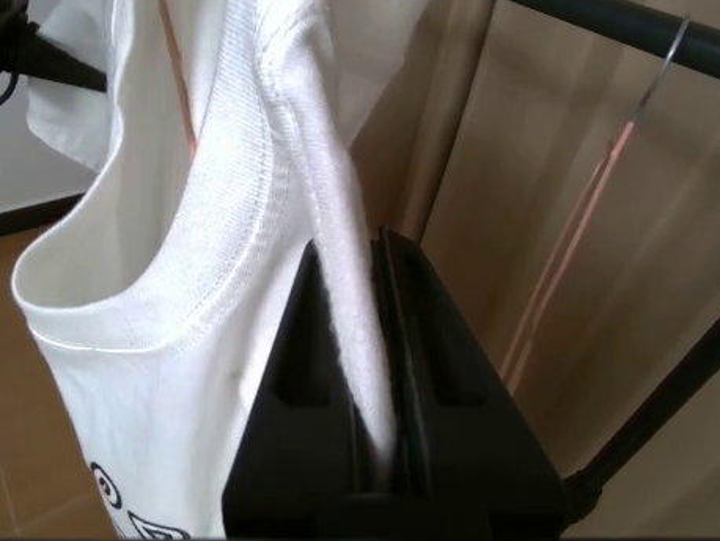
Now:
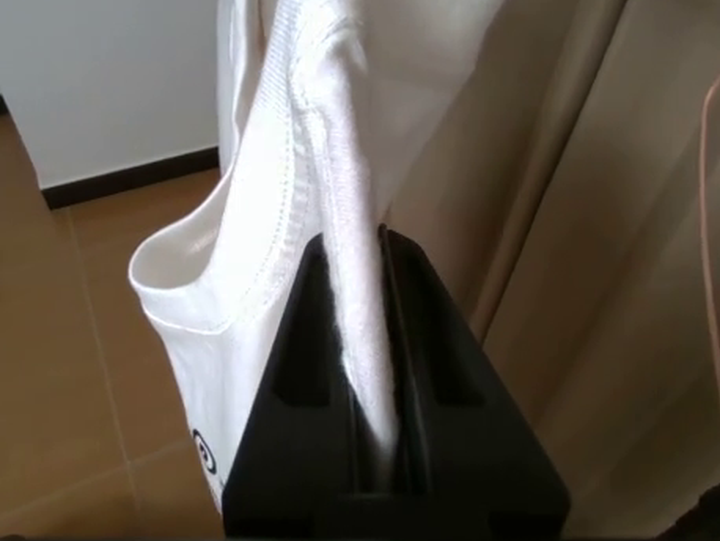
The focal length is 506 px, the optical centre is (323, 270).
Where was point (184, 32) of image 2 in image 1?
hidden
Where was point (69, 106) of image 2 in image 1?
out of view
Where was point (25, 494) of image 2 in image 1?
out of view
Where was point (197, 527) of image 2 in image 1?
out of view
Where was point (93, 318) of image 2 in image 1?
out of view
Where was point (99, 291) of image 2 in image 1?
out of view
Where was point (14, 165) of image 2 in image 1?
out of view
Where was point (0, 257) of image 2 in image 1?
out of view
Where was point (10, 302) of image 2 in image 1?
out of view
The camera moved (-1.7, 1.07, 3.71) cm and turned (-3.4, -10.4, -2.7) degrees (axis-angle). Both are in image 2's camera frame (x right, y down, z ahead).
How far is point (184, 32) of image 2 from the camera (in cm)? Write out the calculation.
In image 1: hidden, so can't triangulate
Depth: about 170.3 cm
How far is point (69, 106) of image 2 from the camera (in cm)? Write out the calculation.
In image 1: out of view, so can't triangulate
Depth: about 170.1 cm
